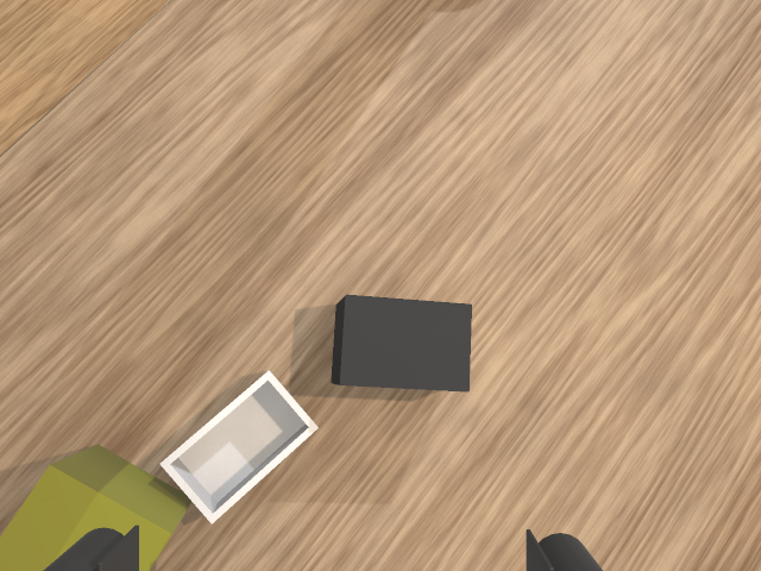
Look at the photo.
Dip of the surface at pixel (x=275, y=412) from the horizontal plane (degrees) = 0
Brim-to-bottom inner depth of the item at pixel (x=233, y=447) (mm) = 24
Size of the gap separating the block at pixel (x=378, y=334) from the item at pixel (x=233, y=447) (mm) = 21
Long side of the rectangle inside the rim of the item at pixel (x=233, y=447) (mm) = 61
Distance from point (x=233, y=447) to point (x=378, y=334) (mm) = 101
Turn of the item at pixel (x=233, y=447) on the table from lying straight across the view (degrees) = 41
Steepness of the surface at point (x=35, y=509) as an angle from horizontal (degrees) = 0
